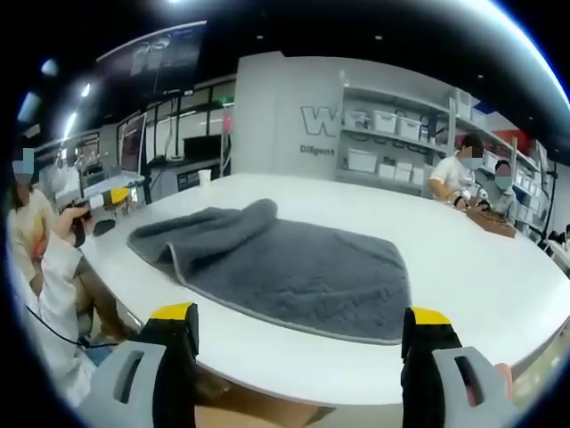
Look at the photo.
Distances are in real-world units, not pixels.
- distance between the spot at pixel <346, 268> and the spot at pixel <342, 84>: 227.3 cm
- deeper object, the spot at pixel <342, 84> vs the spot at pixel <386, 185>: the spot at pixel <386, 185>
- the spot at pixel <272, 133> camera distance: 270.6 cm
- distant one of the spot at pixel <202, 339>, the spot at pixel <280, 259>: the spot at pixel <280, 259>
